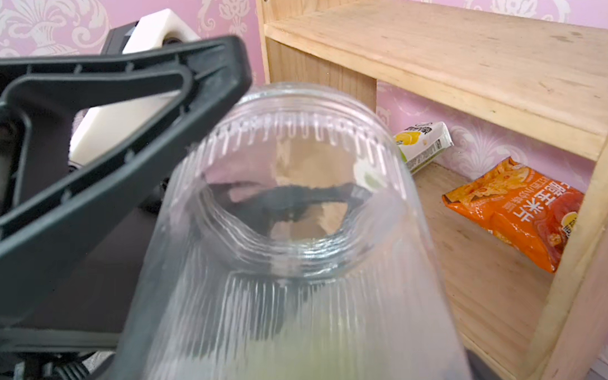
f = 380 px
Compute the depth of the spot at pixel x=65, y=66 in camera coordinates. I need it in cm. 9.7 cm
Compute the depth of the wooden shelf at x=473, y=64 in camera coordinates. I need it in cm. 29.7 cm
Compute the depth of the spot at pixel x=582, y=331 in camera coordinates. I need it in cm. 32.7 cm
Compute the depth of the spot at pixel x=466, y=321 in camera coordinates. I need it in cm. 37.3 cm
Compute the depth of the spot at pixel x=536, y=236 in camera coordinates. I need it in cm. 39.8 cm
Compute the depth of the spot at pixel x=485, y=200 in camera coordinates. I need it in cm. 44.1 cm
